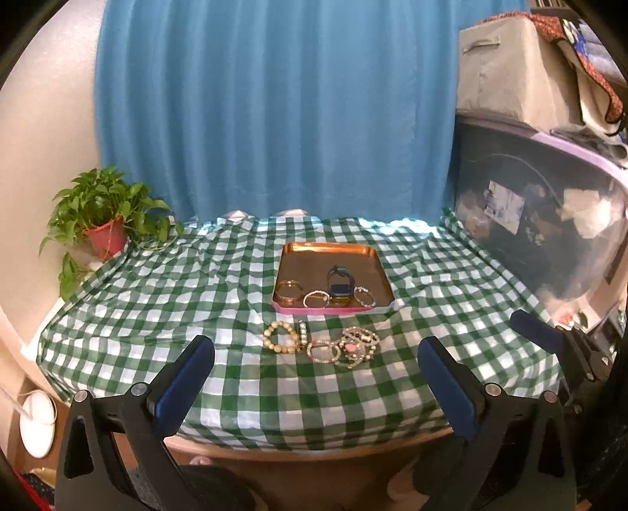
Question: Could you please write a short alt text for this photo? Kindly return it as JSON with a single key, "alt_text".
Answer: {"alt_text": "Bracelets on and beside a shallow tray on a green and white checked cloth, with a potted plant to the left and a blue curtain behind"}

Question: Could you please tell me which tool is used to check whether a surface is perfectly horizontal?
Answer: A spirit level.

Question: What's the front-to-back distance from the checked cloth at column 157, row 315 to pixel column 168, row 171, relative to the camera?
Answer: Roughly 7.7 inches

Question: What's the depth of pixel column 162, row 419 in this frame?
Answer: Roughly 2.4 inches

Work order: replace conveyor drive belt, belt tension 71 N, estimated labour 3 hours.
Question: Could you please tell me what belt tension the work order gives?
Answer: The work order gives a belt tension of 71 N.

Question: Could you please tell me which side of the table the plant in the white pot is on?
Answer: The left, but its pot is red.

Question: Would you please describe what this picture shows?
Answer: A table covered with a green and white checked cloth holds a tray and several bracelets, with a potted plant on the left, a blue curtain behind, storage containers on the right and dark gripper fingers in the foreground.

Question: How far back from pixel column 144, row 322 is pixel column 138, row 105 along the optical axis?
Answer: Roughly 3.4 inches

